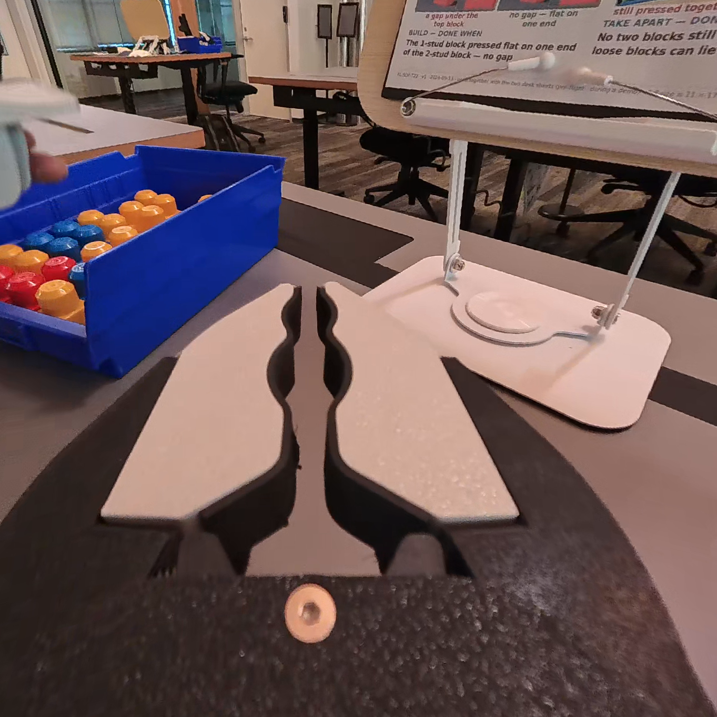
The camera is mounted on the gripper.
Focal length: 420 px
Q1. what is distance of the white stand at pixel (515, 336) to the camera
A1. 35.8cm

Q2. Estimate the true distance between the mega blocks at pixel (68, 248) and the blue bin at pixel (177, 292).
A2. 12.3cm

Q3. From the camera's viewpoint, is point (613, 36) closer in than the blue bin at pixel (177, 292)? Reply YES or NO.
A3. YES

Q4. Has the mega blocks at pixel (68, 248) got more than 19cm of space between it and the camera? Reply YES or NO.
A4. YES

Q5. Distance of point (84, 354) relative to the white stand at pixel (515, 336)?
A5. 32.4cm

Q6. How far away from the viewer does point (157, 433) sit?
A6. 7.5cm

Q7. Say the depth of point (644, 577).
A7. 6.5cm

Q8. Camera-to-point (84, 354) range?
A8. 27.1cm

